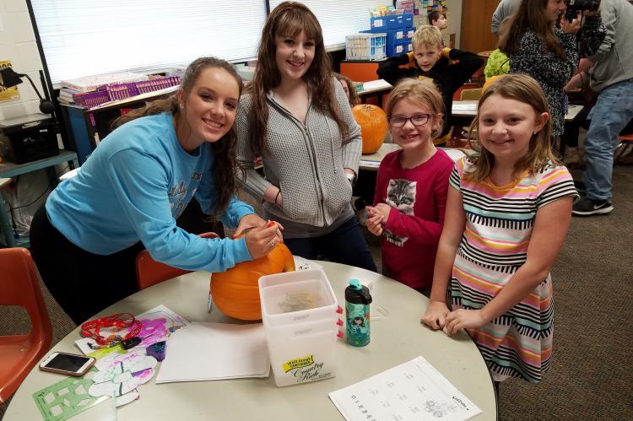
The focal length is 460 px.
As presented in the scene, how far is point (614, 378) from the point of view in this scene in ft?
6.67

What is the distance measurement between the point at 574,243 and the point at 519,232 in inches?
92.6

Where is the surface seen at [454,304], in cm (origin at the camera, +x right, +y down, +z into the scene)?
(42, 29, 140)

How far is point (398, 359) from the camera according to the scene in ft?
3.66

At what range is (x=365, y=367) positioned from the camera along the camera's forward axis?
3.59 ft

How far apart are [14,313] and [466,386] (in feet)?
9.18

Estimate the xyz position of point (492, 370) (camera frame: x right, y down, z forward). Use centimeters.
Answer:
(53, 49, 140)

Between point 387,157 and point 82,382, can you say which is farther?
point 387,157

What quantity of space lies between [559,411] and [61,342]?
185 centimetres

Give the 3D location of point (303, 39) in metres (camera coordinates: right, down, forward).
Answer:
(-0.05, -0.60, 1.60)

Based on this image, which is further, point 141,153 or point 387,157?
point 387,157

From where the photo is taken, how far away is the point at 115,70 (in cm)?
399

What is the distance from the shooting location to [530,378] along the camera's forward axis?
1325 millimetres

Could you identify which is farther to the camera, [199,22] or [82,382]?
[199,22]

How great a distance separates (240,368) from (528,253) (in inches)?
31.3

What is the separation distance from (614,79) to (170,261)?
3.64 meters

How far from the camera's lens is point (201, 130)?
1.31 metres

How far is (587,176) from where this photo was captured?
3.71 metres

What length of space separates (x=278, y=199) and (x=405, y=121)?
0.55 m

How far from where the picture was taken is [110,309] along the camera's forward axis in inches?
54.4

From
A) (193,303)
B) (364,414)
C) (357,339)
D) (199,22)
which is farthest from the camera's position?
(199,22)

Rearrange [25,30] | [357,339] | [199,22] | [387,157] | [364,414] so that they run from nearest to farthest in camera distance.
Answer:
1. [364,414]
2. [357,339]
3. [387,157]
4. [25,30]
5. [199,22]

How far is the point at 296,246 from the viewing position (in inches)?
71.1
